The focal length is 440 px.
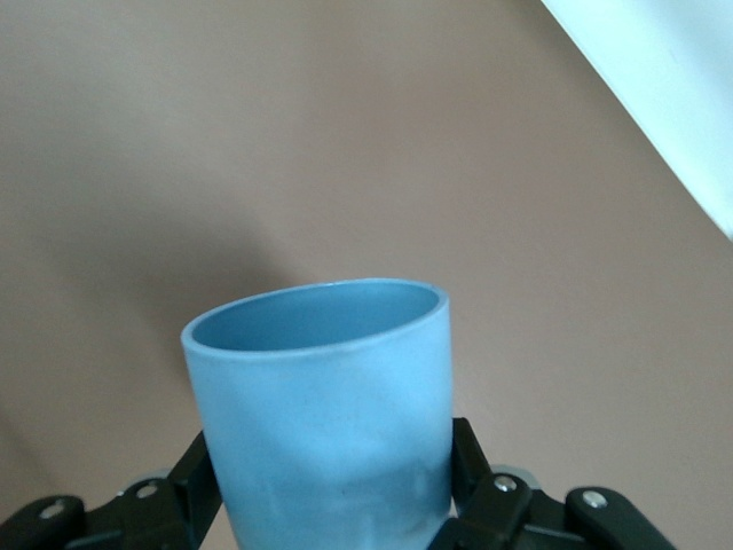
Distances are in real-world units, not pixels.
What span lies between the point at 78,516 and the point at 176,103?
0.863ft

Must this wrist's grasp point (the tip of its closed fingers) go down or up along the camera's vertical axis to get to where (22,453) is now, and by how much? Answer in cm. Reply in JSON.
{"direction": "down", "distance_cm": 4.5}

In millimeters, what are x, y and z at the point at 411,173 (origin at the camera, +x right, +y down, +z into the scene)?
(30, -74, 317)

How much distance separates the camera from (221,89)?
300 millimetres

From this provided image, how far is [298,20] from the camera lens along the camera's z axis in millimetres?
314

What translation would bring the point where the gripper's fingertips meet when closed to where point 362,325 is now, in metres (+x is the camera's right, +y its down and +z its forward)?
(0.008, -0.041, 0.002)

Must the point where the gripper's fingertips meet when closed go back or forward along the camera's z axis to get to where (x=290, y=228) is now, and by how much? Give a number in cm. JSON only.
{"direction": "forward", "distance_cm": 13.6}

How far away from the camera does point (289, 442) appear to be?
0.339ft

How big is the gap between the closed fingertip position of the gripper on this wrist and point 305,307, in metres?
0.050

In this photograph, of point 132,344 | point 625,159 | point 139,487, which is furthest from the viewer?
point 625,159

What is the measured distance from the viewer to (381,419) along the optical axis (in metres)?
0.106

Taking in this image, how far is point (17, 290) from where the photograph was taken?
268 millimetres

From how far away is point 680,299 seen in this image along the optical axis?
344 mm

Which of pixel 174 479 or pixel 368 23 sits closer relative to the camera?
pixel 174 479

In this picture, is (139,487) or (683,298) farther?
(683,298)

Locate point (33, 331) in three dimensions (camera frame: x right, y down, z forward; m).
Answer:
(-0.205, 0.034, 0.268)

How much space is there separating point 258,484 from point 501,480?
6.1 cm

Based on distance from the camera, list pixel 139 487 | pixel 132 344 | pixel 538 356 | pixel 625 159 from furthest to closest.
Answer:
pixel 625 159
pixel 538 356
pixel 132 344
pixel 139 487

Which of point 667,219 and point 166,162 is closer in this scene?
point 166,162

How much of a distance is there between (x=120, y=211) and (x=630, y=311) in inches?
14.52

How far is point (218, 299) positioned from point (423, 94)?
20.5 cm

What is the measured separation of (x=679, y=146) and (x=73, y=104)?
1.432 feet

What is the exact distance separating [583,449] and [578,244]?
0.494ft

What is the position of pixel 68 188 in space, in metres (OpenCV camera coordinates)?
(-0.191, -0.056, 0.278)

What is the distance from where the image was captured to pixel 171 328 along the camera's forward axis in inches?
11.07

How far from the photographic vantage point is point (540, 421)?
12.45 inches

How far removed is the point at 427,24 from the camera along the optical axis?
0.326m
